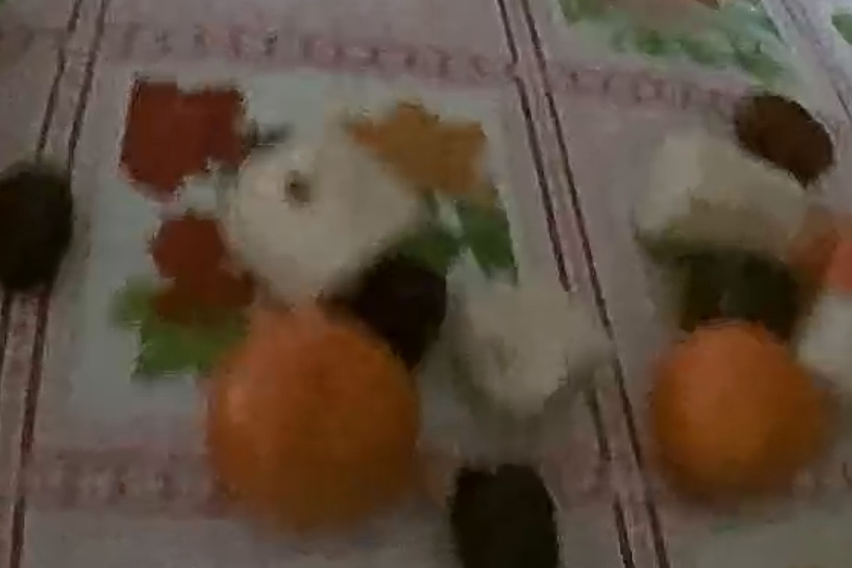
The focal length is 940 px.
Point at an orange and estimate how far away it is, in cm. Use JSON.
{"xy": [312, 414], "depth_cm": 14.5}
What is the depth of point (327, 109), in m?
0.220
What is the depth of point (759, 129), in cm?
24.8
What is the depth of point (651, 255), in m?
0.224
